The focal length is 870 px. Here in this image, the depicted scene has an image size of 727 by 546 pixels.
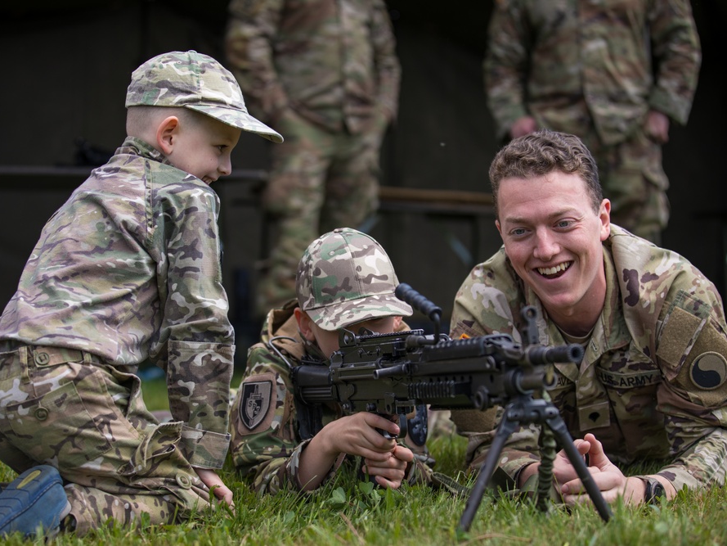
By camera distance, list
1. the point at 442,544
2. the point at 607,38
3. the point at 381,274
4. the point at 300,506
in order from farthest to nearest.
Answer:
the point at 607,38
the point at 381,274
the point at 300,506
the point at 442,544

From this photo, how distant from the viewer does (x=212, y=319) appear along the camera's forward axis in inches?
104

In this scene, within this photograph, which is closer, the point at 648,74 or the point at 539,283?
the point at 539,283

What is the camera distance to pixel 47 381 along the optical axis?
242 centimetres

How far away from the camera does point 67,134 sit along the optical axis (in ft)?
25.1

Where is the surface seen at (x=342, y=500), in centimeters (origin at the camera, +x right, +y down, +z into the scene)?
(-6, 68, 261)

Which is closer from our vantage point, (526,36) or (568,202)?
(568,202)

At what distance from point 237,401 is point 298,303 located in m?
0.41

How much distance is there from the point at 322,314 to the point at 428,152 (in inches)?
244

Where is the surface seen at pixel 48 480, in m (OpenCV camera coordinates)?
(-0.85, 0.56, 2.35)

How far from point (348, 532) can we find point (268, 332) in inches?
48.3

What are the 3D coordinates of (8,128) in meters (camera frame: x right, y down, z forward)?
(-3.05, -1.24, 7.50)

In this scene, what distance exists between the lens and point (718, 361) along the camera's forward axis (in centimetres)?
284

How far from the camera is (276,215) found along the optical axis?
239 inches

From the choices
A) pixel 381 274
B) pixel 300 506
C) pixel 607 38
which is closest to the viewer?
pixel 300 506

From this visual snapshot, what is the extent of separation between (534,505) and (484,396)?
0.45 meters

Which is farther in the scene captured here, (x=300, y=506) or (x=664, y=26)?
(x=664, y=26)

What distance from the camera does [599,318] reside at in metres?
3.04

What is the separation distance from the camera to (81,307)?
8.20ft

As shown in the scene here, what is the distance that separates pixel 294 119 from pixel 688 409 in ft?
12.5

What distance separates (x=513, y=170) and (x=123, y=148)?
1276 mm

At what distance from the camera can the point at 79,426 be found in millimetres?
2444

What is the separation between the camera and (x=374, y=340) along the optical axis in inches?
100
